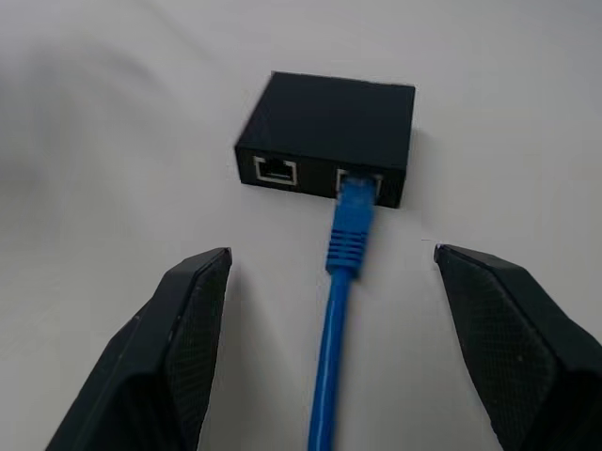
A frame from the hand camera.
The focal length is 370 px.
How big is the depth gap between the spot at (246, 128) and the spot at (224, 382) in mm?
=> ~31 mm.
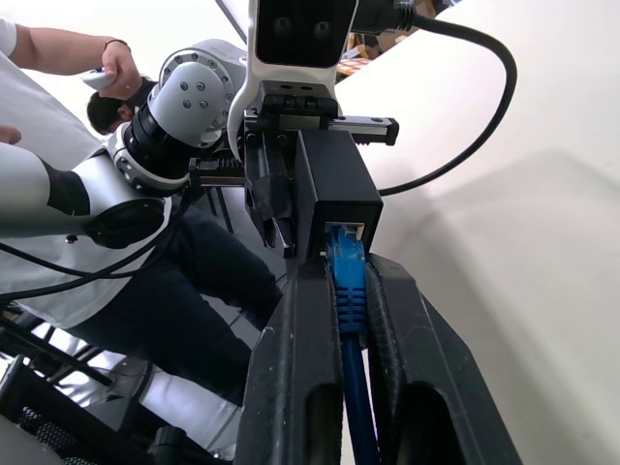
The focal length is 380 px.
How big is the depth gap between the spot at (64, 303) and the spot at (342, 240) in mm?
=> ~541 mm.
